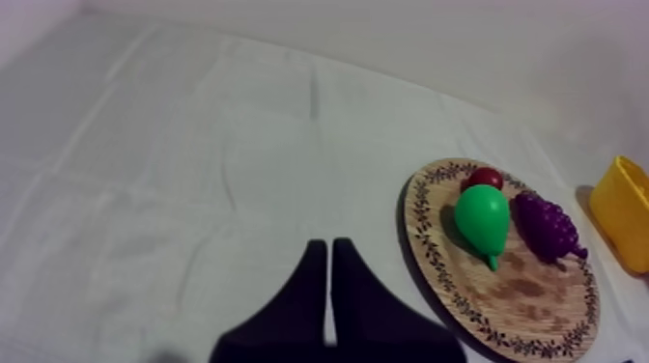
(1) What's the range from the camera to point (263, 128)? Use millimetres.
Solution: 456 mm
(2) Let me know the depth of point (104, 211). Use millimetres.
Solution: 315 mm
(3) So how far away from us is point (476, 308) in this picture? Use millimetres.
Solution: 324 mm
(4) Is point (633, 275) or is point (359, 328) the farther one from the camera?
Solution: point (633, 275)
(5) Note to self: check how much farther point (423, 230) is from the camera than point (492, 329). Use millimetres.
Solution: 80 mm
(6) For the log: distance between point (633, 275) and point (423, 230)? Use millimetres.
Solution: 445 mm
